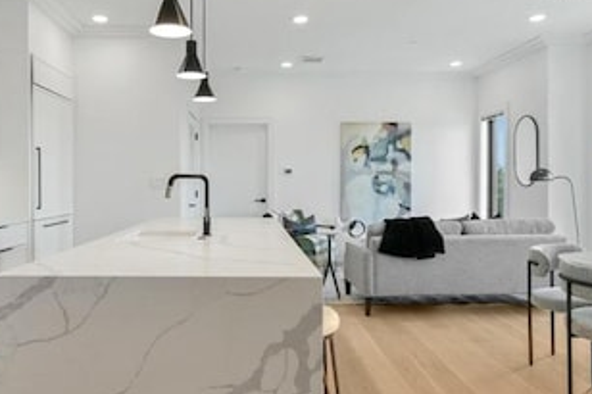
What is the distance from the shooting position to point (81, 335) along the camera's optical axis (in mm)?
1519

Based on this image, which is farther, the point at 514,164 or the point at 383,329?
the point at 514,164

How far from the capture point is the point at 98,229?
5199mm

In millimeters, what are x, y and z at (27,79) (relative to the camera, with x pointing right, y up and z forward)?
(-2177, 948, 4089)

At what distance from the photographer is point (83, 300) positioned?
1.52 meters

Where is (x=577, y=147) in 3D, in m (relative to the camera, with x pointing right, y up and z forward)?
(3.21, 0.58, 6.46)

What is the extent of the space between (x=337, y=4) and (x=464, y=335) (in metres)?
3.00

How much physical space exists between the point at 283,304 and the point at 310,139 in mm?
6521

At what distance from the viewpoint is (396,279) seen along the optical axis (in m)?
4.71

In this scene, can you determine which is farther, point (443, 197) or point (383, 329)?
point (443, 197)

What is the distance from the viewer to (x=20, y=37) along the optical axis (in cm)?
408

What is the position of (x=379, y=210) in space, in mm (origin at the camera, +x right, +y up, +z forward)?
(1214, -201, 8113)

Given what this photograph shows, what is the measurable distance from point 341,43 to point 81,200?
3415mm

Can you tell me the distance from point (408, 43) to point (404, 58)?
787 mm

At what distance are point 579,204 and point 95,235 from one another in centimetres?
544

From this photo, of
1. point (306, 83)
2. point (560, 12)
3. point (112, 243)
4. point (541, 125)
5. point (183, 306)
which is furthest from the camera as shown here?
point (306, 83)

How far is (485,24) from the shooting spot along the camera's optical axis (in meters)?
5.64

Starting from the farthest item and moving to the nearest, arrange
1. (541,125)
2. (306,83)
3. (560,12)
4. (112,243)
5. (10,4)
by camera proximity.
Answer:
(306,83) → (541,125) → (560,12) → (10,4) → (112,243)

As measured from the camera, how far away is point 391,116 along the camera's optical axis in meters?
8.15

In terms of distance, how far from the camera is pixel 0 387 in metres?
1.49

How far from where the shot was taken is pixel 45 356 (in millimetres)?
1507

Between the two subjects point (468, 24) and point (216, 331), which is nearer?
point (216, 331)

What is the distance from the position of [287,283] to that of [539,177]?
4.73 m
